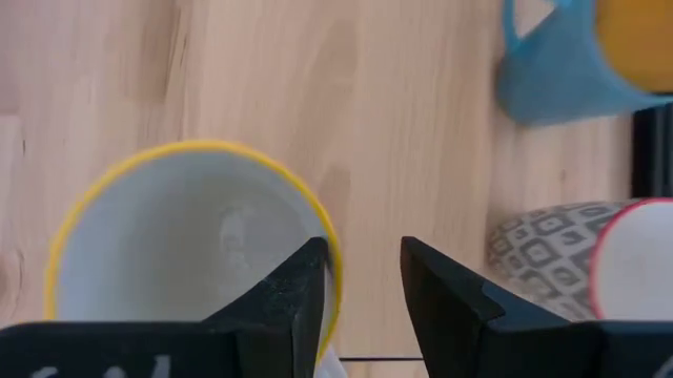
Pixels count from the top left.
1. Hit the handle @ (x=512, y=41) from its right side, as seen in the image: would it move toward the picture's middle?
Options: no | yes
yes
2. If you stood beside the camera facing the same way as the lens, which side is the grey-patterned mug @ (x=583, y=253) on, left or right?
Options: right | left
right
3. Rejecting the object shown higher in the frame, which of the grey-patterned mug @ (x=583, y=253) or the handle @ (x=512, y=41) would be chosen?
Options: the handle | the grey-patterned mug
the grey-patterned mug
